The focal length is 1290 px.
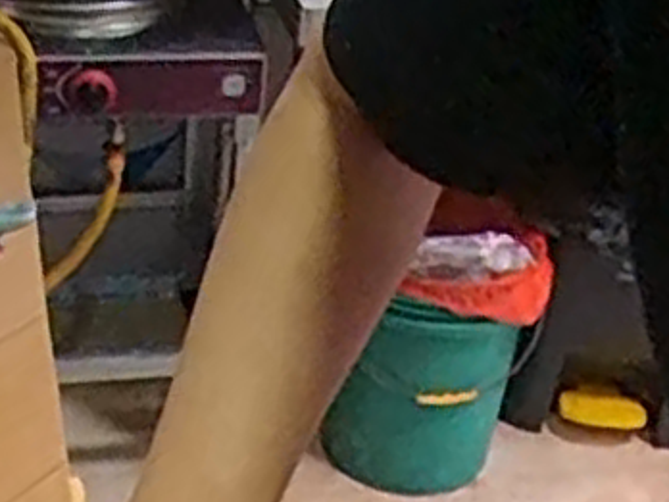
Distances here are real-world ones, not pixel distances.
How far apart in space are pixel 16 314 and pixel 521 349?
1111 millimetres

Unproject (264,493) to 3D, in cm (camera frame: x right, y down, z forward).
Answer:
(-2.5, 8.5, 45.6)

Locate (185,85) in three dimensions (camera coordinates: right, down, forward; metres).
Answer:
(-0.208, -0.230, 1.793)

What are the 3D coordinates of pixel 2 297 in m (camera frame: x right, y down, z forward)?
(-0.239, 0.033, 0.917)

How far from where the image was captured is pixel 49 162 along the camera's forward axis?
5.129 feet

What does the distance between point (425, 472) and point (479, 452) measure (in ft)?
0.290

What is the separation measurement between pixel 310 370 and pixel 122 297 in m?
1.744

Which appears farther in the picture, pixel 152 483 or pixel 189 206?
pixel 189 206

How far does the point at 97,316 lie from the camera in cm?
216.7

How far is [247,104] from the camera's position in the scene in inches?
66.83

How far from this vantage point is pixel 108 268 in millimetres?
2135

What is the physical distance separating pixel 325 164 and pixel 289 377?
8.0 centimetres

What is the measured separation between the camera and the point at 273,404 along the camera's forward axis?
46.3 cm

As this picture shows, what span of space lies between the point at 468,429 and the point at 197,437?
147.2cm

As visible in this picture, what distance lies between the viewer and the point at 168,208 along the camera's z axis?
7.193 ft

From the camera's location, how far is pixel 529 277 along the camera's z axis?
178.8 cm

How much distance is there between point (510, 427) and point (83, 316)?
28.12 inches

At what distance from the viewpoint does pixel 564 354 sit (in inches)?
80.61

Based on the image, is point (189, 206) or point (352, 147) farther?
point (189, 206)

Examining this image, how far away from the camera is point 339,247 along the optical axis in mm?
481
